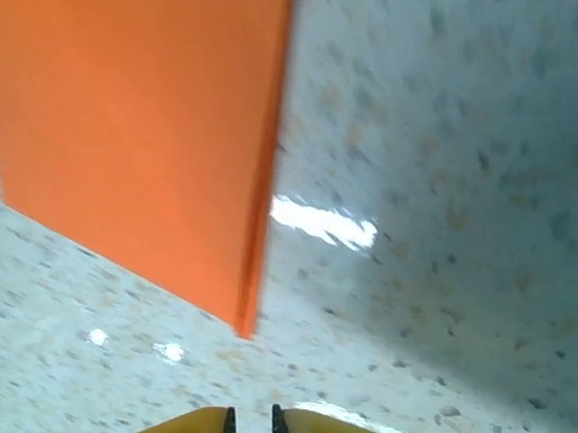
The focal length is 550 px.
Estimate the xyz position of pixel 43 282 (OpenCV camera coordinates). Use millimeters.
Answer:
(-77, 21, 166)

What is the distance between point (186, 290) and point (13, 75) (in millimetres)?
71

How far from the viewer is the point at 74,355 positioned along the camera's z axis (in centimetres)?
17.3

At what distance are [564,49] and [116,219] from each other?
10.2 centimetres

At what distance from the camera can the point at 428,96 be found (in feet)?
0.276

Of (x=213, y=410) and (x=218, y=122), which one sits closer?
(x=213, y=410)

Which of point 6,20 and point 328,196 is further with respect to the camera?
point 6,20

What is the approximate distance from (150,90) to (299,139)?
0.036 m

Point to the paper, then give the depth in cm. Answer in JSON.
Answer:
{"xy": [141, 102], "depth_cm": 11.5}

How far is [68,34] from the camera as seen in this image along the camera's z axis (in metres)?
0.118

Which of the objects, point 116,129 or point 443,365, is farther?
point 116,129

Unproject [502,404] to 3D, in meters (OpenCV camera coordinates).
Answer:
(0.037, 0.033, 0.097)

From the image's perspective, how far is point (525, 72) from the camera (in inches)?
3.01

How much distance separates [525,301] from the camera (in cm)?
8.8

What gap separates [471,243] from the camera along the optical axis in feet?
0.293

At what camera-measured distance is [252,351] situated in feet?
0.413

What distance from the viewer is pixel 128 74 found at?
0.114 metres
